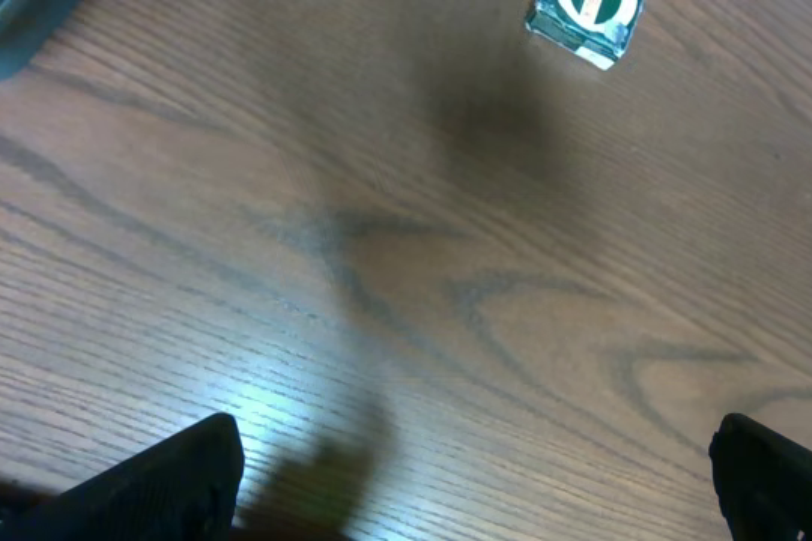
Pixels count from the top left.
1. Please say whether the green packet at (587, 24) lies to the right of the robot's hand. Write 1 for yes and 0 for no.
1
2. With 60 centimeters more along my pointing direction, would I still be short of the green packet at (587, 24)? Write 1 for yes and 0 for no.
0
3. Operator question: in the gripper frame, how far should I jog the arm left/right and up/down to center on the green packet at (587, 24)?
right by 6.9 centimeters, then up by 7.7 centimeters
